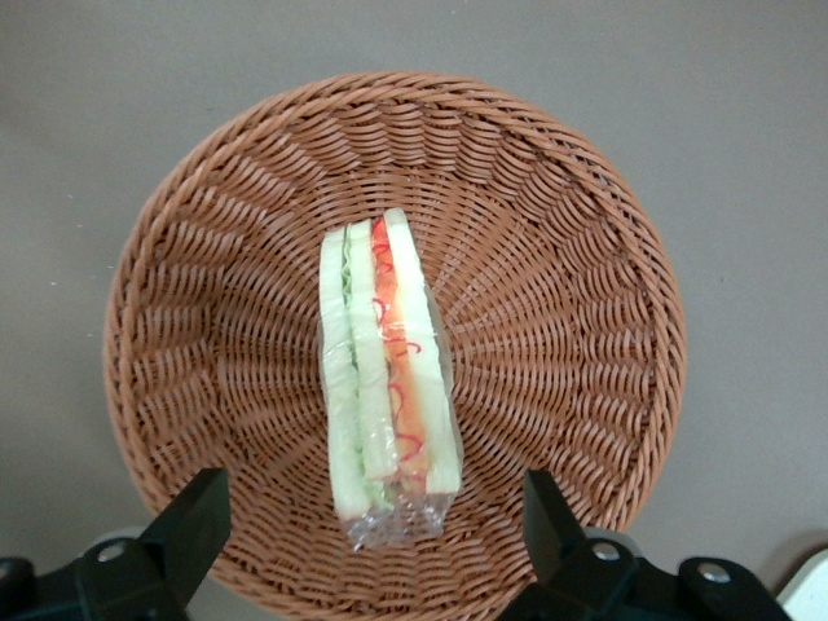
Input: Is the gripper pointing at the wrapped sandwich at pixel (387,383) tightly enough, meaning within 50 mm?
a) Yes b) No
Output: a
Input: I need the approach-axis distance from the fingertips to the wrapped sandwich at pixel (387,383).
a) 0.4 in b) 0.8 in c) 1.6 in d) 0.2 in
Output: c
